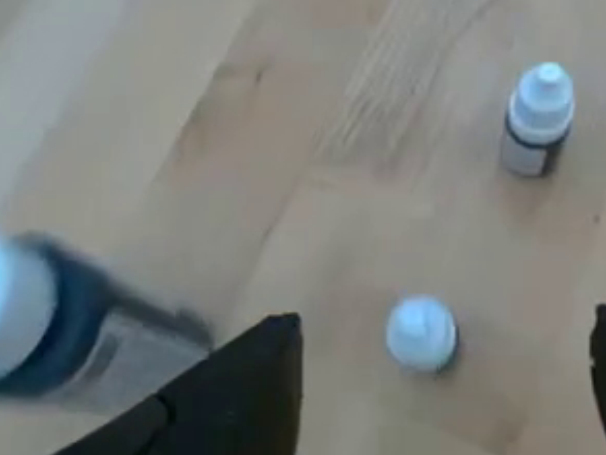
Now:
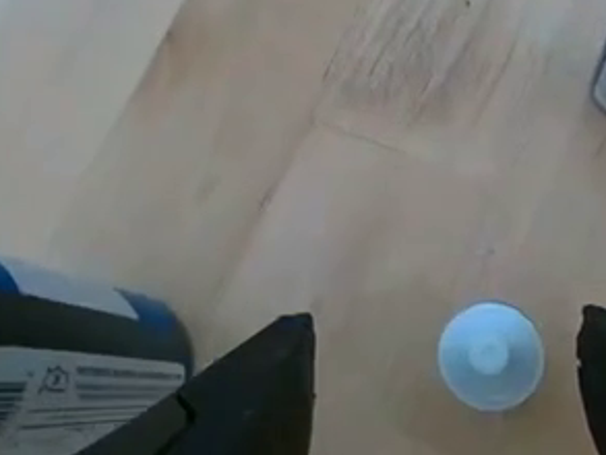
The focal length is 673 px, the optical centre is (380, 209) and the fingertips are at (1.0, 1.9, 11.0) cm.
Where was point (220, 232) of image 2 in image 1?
[235, 254]
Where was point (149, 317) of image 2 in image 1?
[184, 313]
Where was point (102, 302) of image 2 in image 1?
[157, 303]
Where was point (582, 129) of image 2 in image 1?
[494, 181]
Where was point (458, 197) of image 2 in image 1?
[406, 230]
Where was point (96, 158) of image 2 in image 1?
[141, 204]
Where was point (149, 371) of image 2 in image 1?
[184, 350]
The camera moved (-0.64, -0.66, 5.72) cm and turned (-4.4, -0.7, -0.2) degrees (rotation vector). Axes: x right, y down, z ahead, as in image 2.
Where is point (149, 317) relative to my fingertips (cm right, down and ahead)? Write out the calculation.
Same point in image 1: (184, 313)
Lens distortion: small
Without the rotation = (184, 313) rotated by (4.4, 0.7, 0.2) degrees = (194, 260)
Shift in y = 260 - 317 = -57 px
Pixels from centre = 260 - 209 = 51 px
Depth = (focal length * move down - pixels from centre * move ahead) / shift = (673 * (-0.66) - 51 * 5.72) / (-57) = (-444.18 - 291.72) / (-57) = -735.9 / (-57) = 12.9 cm
Right of the camera = (x - centre x) * depth / focal length = (149 - 380) * 12.9 / 673 = -4.4 cm
Down from the camera = (y - centre y) * depth / focal length = (317 - 209) * 12.9 / 673 = 2.1 cm
Offset = (right, down, depth) - fingertips = (-4.4, 2.1, 12.9) - (1.0, 1.9, 11.0) = (-5.4, 0.2, 1.9) cm
Between the fingers? no
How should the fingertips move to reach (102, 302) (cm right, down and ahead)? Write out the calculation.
Same point in image 1: (157, 303)
Lens distortion: small
Without the rotation = (157, 303) rotated by (4.4, 0.7, 0.2) degrees = (168, 250)
Shift in x = 168 - 102 = 66 px
Pixels from centre = 168 - 380 = -212 px
Depth = (focal length * move right - pixels from centre * move ahead) / shift = (673 * (-0.64) - (-212) * 5.72) / 66 = (-430.72 - (-1212.64)) / 66 = 781.92 / 66 = 11.8 cm
Right of the camera = (x - centre x) * depth / focal length = (102 - 380) * 11.8 / 673 = -4.9 cm
Down from the camera = (y - centre y) * depth / focal length = (302 - 209) * 11.8 / 673 = 1.6 cm
Offset = (right, down, depth) - fingertips = (-4.9, 1.6, 11.8) - (1.0, 1.9, 11.0) = (-5.9, -0.3, 0.8) cm
Between the fingers? no
